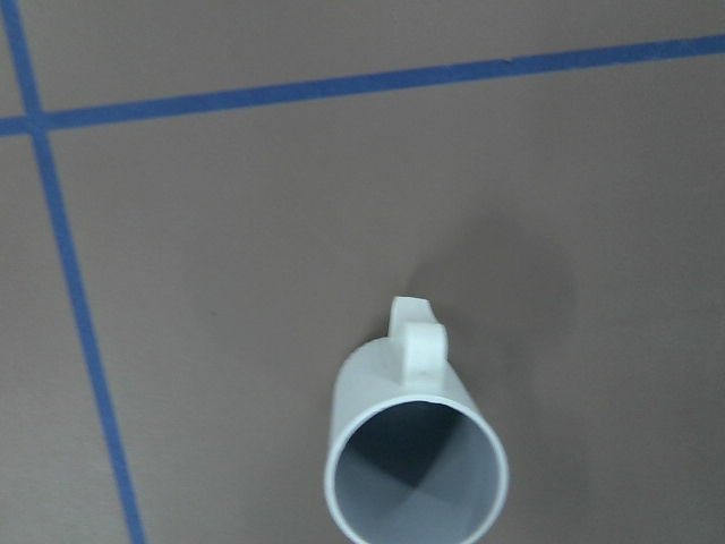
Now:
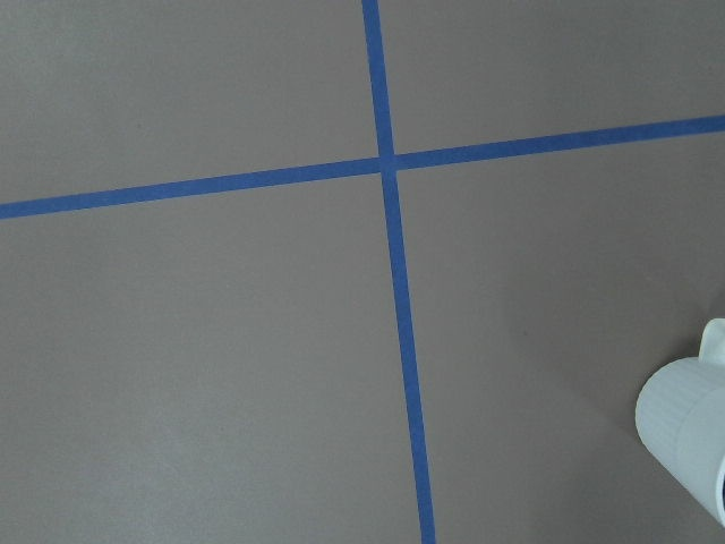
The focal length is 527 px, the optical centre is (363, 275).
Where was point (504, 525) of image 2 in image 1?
[209, 513]
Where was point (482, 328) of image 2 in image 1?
[164, 308]
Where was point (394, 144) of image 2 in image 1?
[42, 100]
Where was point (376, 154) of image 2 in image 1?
[22, 112]
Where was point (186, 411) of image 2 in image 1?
out of view
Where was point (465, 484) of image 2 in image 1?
[163, 473]
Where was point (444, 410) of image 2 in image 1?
[132, 397]
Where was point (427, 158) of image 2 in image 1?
[82, 116]
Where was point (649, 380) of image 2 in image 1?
[345, 361]
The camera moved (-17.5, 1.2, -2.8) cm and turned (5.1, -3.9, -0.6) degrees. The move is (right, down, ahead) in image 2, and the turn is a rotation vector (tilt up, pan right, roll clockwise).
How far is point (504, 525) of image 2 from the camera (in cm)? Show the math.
Same point in image 1: (209, 513)
Lens distortion: small
With the camera's turn undone = (209, 513) rotated by (-5.1, 3.9, 0.6) degrees = (238, 566)
Disparity in x = 238 − 504 = -266 px
Pixels from centre = 238 − 363 = -125 px
Depth = (focal length × move right − pixels from centre × move ahead) ÷ disparity = (527 × (-17.5) − (-125) × (-2.8)) ÷ (-266) = (-9222.5 − 350) ÷ (-266) = -9572.5 ÷ (-266) = 36.0 cm
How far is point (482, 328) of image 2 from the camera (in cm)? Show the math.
Same point in image 1: (164, 308)
Lens distortion: small
With the camera's turn undone = (164, 308) rotated by (-5.1, 3.9, 0.6) degrees = (202, 352)
Disparity in x = 202 − 482 = -280 px
Pixels from centre = 202 − 363 = -161 px
Depth = (focal length × move right − pixels from centre × move ahead) ÷ disparity = (527 × (-17.5) − (-161) × (-2.8)) ÷ (-280) = (-9222.5 − 450.8) ÷ (-280) = -9673.3 ÷ (-280) = 34.5 cm
